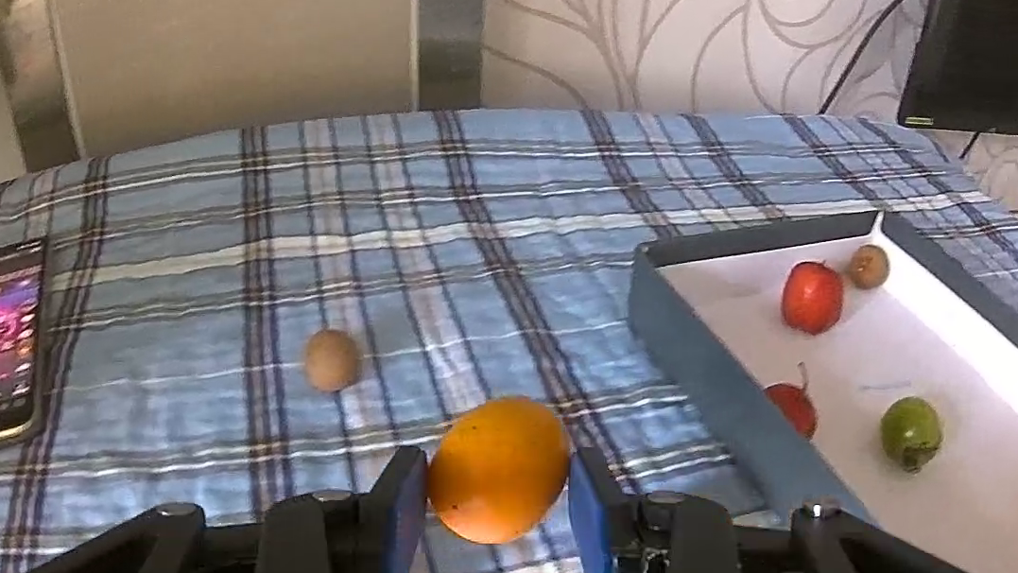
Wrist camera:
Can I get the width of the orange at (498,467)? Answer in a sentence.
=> Edge to edge, the orange at (498,467) spans 1.1 inches.
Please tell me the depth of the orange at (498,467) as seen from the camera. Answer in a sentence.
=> The image puts the orange at (498,467) at a depth of 5.6 inches.
